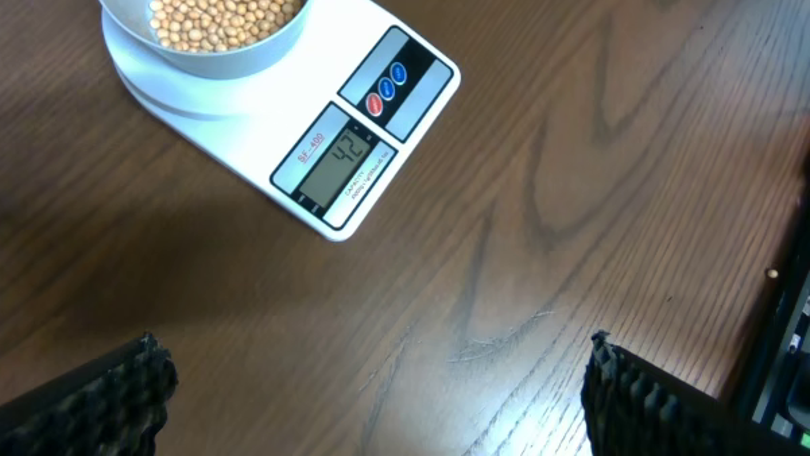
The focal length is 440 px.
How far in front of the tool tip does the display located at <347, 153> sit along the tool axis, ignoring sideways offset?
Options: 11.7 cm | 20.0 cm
20.0 cm
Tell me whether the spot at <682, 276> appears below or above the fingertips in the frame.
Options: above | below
above
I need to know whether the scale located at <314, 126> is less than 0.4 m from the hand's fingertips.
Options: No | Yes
Yes
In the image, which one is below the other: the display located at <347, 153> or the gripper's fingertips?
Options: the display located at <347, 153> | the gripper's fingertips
the gripper's fingertips
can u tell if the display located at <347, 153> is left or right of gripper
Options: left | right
left
